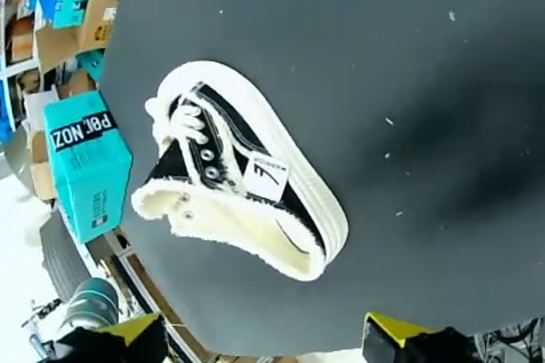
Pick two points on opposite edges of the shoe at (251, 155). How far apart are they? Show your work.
Physical span: about 14.1 cm
Edge pixels: (219, 243), (270, 105)
Span in pixels = sqrt((270 - 219)^2 + (243 - 105)^2) = 147 px
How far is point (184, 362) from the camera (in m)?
1.249
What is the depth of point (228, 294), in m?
0.475
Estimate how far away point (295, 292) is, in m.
0.348
